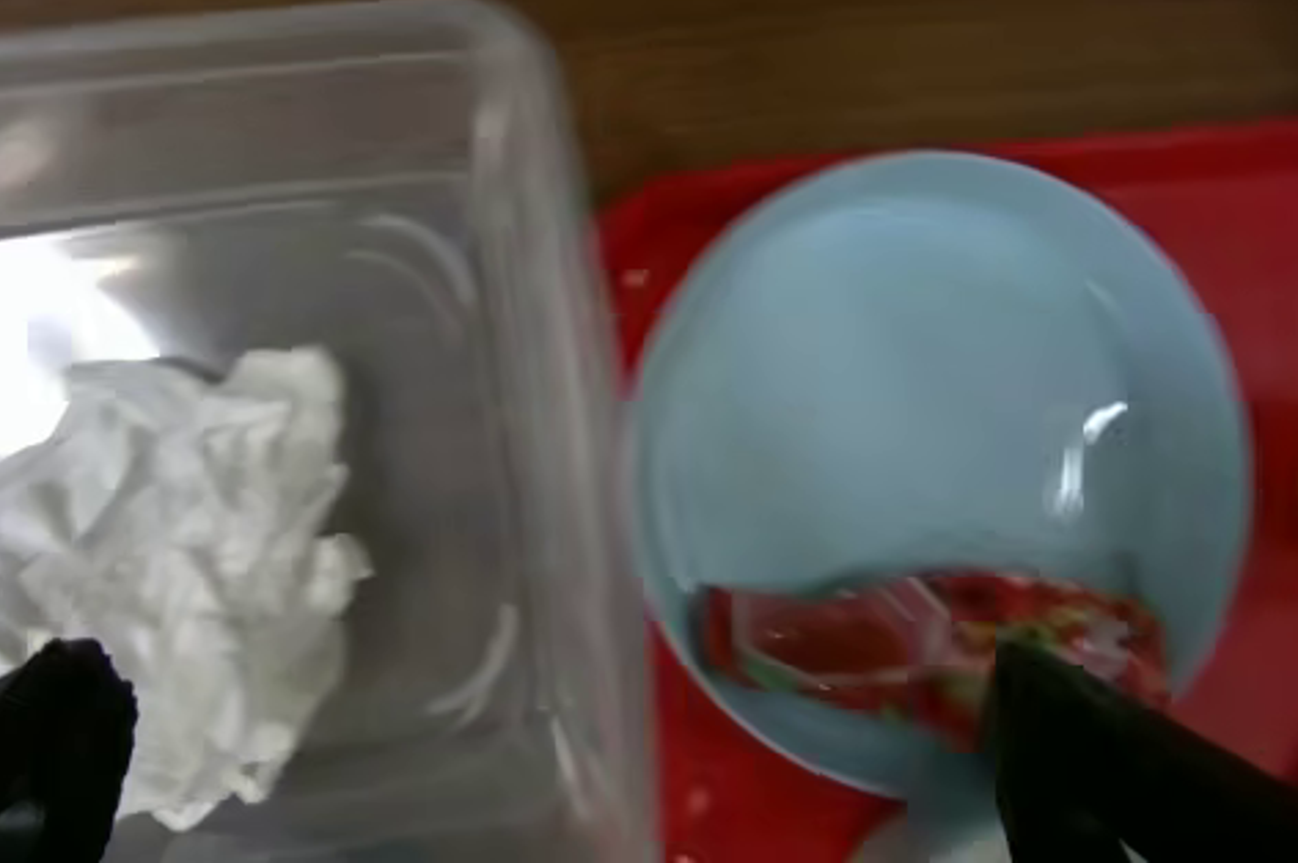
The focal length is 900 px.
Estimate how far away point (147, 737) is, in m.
0.205
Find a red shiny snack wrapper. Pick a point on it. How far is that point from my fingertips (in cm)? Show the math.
Where the fingertips would meet: at (549, 686), depth: about 9.5 cm
Red shiny snack wrapper: at (881, 647), depth: about 25.1 cm
Ahead = object depth - fingertip depth = 25.1 - 9.5 = 15.6 cm
Right of the fingertips: about 9.2 cm
Down from the fingertips: about 4.4 cm
Distance = sqrt(ahead^2 + right^2 + down^2) = sqrt(15.6^2 + 9.2^2 + 4.4^2) = 18.6 cm
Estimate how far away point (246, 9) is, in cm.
26.6
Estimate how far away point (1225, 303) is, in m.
0.283
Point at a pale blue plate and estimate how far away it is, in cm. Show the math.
Location: (936, 394)
Edges: (641, 572), (1220, 341)
Size in the image = sqrt((1220 - 641)^2 + (572 - 341)^2) = 623 px
Real size: about 18.9 cm
Depth = focal length * real size / size in the image = 900 * 18.9 / 623 = 27.3 cm
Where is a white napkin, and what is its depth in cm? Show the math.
Location: (149, 548)
Edges: (15, 457), (343, 659)
Size in the image = sqrt((343 - 15)^2 + (659 - 457)^2) = 385 px
Real size: about 9.8 cm
Depth = focal length * real size / size in the image = 900 * 9.8 / 385 = 22.9 cm
